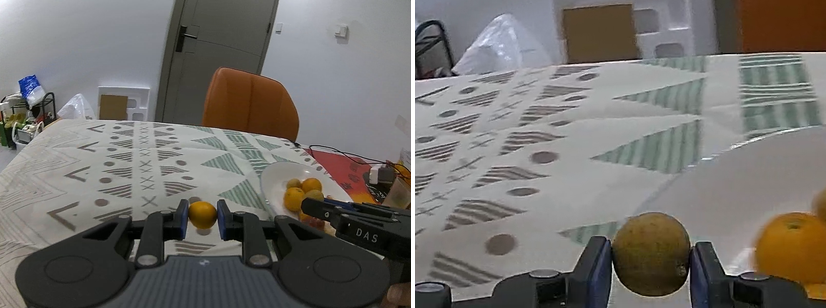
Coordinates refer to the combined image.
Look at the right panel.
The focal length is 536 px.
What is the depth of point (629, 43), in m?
1.739
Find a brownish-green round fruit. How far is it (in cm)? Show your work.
Pixel: (651, 255)
Edges: (651, 212), (651, 296)
Size in pixels = 296 − 212 = 84 px
Real size ≈ 2.1 cm
Depth = focal length × real size ÷ size in pixels = 536 × 2.1 ÷ 84 = 13.4 cm
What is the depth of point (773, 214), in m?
0.265
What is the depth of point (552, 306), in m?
0.093
